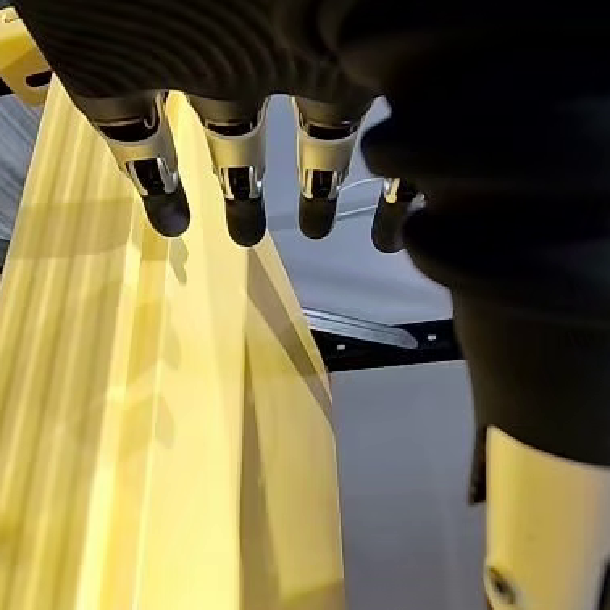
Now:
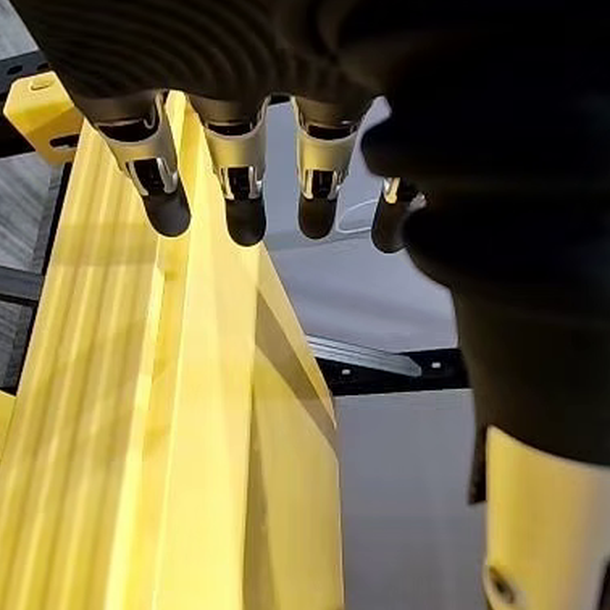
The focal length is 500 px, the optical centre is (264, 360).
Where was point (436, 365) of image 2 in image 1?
[432, 337]
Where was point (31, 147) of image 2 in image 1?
[6, 87]
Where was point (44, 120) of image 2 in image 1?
[18, 53]
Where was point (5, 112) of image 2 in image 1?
out of view
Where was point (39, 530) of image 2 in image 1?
[22, 456]
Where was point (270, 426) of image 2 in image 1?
[267, 381]
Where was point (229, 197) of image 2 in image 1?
on the gripper
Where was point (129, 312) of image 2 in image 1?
[115, 229]
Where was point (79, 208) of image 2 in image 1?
[58, 131]
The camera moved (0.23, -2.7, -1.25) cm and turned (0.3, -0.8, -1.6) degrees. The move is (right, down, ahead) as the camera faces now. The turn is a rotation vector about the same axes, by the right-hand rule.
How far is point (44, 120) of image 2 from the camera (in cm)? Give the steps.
In image 1: (18, 53)
Lens distortion: small
Corrected for the turn = (18, 53) rotated by (-0.3, 0.8, 1.6) degrees = (36, 52)
Parallax in y = 52 - 120 = -68 px
Pixels from centre = 52 - 360 = -308 px
Depth = (focal length * move down - pixels from centre * move ahead) / parallax = (500 * (-2.7) - (-308) * (-1.25)) / (-68) = (-1350 - 385) / (-68) = -1735 / (-68) = 25.5 cm
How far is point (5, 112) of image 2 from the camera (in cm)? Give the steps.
In image 1: out of view, so can't triangulate
Depth ~ 26.1 cm
